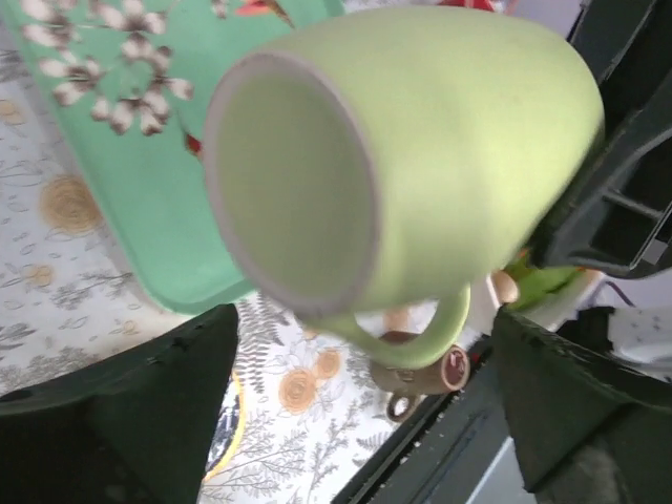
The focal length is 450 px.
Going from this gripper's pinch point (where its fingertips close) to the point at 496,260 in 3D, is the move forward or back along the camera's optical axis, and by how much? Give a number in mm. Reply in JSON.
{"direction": "back", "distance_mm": 45}

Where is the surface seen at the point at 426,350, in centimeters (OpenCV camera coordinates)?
(3.2, 3.5, 15.8)

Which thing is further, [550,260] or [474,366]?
[474,366]

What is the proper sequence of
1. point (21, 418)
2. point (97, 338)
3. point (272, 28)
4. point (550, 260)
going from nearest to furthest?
point (21, 418) → point (550, 260) → point (97, 338) → point (272, 28)

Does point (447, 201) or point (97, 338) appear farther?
point (97, 338)

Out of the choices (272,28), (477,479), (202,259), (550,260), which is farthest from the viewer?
(477,479)

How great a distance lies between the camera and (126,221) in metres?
0.342

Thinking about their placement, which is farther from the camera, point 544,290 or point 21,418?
point 544,290

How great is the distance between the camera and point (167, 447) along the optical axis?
0.101m

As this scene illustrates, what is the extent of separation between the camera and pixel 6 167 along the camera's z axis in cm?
30.5

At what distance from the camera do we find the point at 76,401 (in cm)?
7.2

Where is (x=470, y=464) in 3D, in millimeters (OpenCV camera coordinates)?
(173, 273, 563)

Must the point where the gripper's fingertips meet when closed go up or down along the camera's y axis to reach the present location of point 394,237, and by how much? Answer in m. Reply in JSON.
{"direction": "up", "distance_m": 0.023}

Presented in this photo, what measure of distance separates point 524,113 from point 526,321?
5.4 centimetres

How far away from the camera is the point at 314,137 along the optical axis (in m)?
0.086

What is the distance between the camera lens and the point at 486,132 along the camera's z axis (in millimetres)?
92

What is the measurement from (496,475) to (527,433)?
1.872 feet

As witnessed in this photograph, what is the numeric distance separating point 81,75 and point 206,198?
0.121 meters

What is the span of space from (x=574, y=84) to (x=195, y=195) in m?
0.316

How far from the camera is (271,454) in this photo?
398mm

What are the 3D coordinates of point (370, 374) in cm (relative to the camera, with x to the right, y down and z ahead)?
(3.7, 13.0, 47.7)

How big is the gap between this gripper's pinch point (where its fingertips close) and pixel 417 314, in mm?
396

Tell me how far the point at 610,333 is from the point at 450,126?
1.902 feet

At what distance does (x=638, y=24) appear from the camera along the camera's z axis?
0.144 metres

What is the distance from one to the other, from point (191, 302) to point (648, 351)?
0.511 m

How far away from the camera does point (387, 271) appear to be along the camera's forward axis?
0.284 feet

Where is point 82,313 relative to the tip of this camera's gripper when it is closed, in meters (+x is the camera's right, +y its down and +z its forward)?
(-0.183, 0.022, 0.173)
